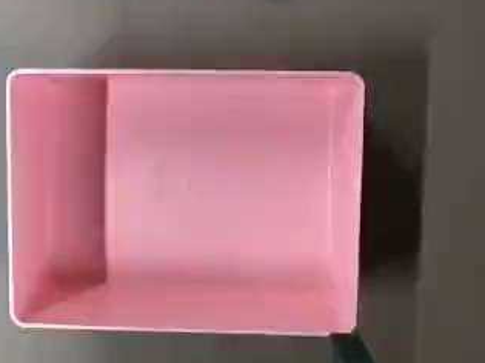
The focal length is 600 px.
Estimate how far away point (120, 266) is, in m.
0.568
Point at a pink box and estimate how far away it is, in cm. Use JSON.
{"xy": [187, 206], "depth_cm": 56.3}
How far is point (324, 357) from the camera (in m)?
0.558
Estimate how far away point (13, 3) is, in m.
0.544
